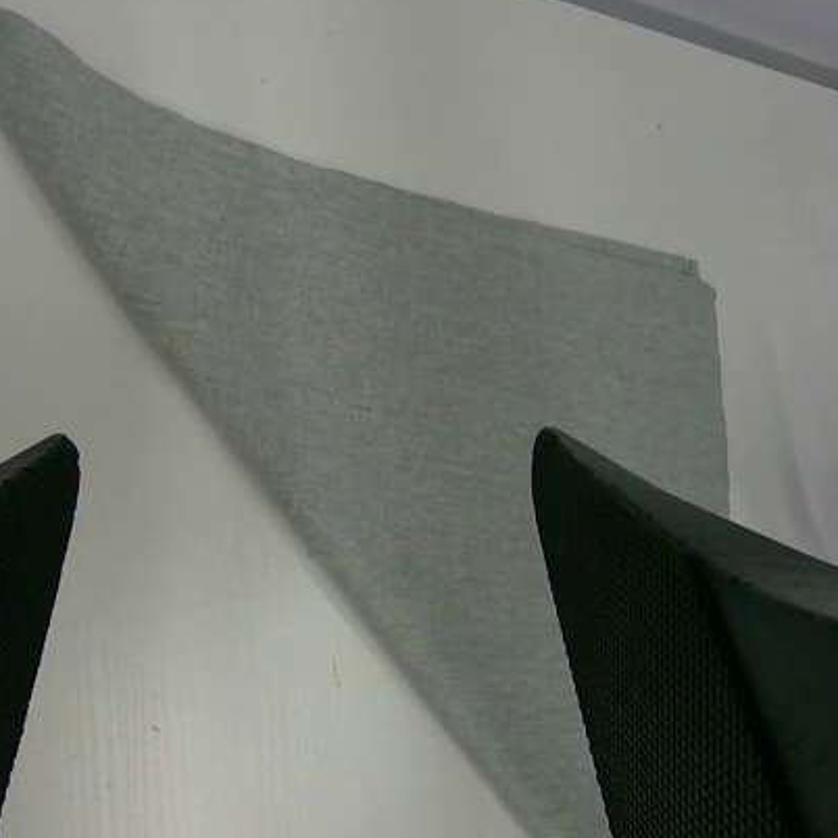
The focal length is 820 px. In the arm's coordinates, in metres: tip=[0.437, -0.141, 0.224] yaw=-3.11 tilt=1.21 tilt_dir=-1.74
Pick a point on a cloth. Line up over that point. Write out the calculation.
Cloth: pixel (380, 342)
Going straight down, the gripper lands at: (61, 516)
Offset right in the image ≈ 0.152 m
Offset up in the image ≈ 0.091 m
Image right, in the arm's axes = (cos(yaw), sin(yaw)) = (cos(-3.11), sin(-3.11)) = (-1.000, -0.032)
Image up, in the arm's axes = (-sin(yaw), cos(yaw)) = (0.032, -1.000)
Move = offset right × image right + offset up × image up = 0.152 × (-1.000, -0.032) + 0.091 × (0.032, -1.000) = (-0.149, -0.096) m
Goal = tip + move = (0.437, -0.141) + (-0.149, -0.096) = (0.288, -0.237) m
Distance to move = √((-0.149)² + (-0.096)²) = 0.177 m
Already lined up (within 0.02 m)? 0.177 ≥ 0.02, so no
